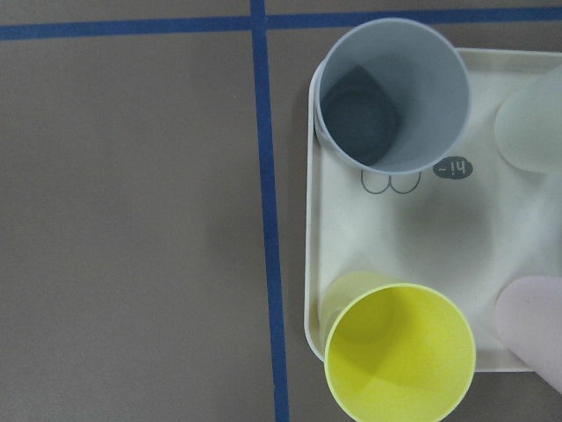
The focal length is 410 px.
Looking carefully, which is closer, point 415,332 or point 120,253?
point 415,332

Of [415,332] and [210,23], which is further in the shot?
[210,23]

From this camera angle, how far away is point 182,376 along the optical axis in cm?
28.7

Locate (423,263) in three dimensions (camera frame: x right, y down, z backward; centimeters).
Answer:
(10.1, 3.5, -28.9)

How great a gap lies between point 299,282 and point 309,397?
0.273ft

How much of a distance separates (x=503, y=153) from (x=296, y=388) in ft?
0.720

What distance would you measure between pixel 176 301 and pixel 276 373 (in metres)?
0.087

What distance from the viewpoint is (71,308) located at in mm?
281

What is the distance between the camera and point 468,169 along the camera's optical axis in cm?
28.9

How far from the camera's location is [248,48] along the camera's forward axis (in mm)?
280

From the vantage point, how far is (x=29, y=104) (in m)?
0.274

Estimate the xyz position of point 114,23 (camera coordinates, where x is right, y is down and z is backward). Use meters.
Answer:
(-0.113, -0.128, -0.275)

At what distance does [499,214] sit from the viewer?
291 millimetres

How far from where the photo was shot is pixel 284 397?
0.290 m

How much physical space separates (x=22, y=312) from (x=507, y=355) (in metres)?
0.343

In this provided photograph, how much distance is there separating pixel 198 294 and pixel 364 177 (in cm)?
14.2

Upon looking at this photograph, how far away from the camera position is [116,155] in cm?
27.8

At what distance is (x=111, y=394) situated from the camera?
28.5cm

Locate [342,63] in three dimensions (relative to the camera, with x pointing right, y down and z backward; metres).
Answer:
(0.036, -0.088, -0.241)

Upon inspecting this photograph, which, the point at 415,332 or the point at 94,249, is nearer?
the point at 415,332

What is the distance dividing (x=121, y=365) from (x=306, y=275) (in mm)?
144
